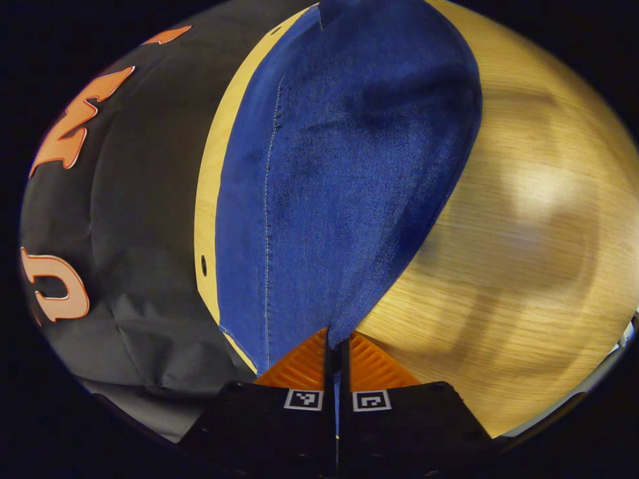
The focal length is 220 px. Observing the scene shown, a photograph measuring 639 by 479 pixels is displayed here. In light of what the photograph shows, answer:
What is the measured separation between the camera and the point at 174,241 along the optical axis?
488 millimetres

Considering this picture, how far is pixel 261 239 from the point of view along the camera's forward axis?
20.9cm

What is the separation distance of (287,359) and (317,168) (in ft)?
0.463

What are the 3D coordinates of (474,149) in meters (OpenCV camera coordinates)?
(0.075, -0.052, 0.075)

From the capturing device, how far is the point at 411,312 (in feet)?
0.350

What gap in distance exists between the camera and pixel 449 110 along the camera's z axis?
0.074 m

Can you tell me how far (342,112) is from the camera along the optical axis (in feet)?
0.409

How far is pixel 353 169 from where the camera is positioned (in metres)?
0.123

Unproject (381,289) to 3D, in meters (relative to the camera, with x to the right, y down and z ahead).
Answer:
(0.037, 0.034, 0.120)

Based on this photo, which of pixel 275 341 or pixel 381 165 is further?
pixel 275 341

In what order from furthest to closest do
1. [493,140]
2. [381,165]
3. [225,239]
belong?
[225,239] > [381,165] > [493,140]

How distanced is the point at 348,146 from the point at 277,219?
0.096 meters

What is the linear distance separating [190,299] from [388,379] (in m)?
0.638

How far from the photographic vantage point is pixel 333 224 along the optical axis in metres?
0.140

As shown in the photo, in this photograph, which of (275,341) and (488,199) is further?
(275,341)

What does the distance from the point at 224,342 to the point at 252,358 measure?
41.6cm

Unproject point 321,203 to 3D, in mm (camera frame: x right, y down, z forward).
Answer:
(1, -29, 146)

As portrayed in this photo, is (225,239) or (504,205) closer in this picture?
(504,205)

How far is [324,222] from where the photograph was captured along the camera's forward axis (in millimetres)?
145

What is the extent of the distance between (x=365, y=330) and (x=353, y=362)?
3.9 centimetres

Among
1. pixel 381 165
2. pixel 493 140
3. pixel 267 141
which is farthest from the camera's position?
pixel 267 141

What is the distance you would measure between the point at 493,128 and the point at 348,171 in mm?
92

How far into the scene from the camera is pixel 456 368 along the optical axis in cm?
8.2
